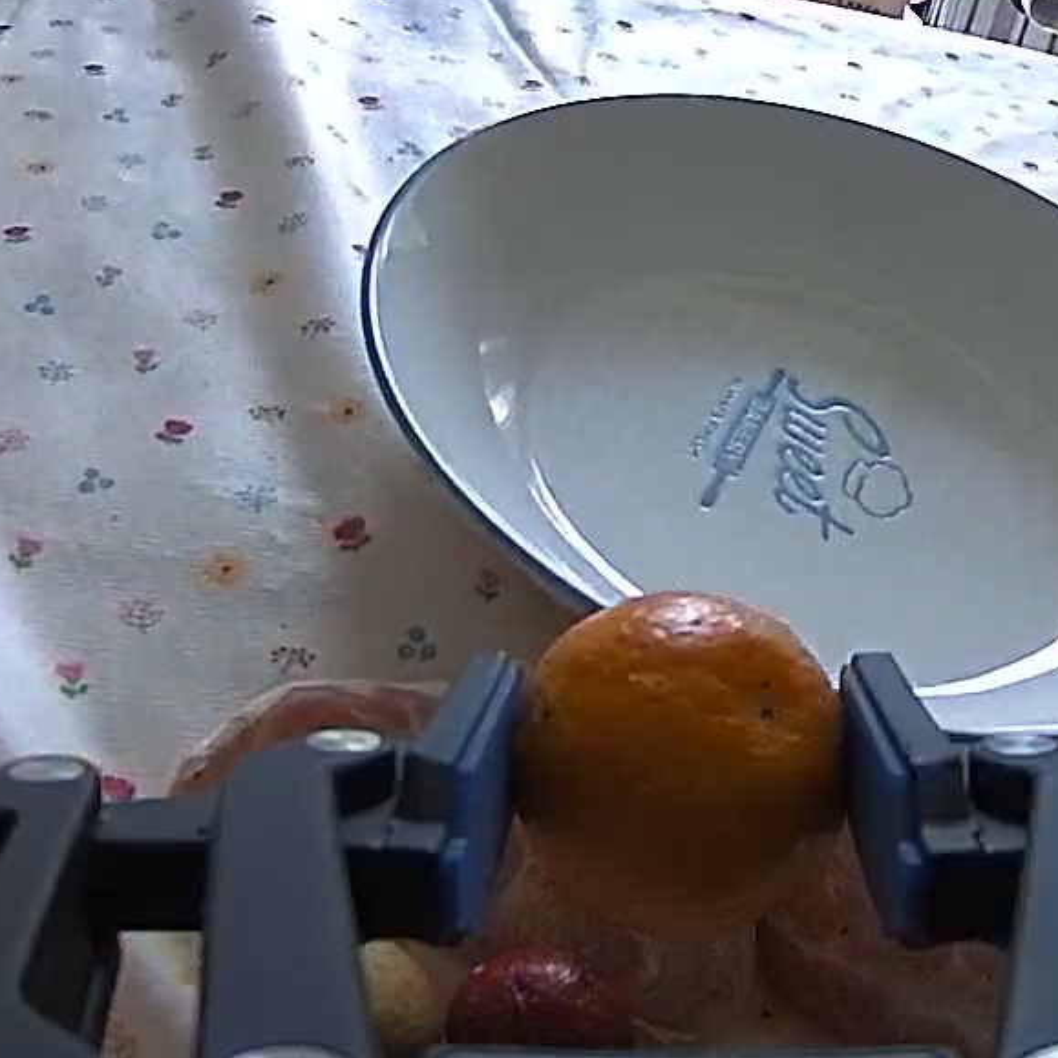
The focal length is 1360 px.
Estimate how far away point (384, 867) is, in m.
0.096
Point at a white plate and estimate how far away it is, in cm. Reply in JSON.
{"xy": [808, 368], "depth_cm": 32.8}
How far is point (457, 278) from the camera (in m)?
0.287
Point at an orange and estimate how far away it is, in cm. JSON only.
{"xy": [677, 755], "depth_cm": 12.2}
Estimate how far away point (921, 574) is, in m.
0.281
